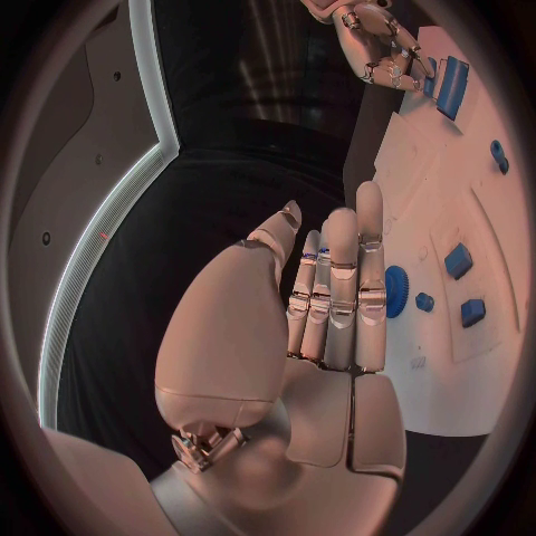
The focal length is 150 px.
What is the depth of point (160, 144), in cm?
120.0
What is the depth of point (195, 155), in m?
1.26
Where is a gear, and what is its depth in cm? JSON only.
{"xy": [395, 293], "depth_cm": 15.9}
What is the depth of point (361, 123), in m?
0.33
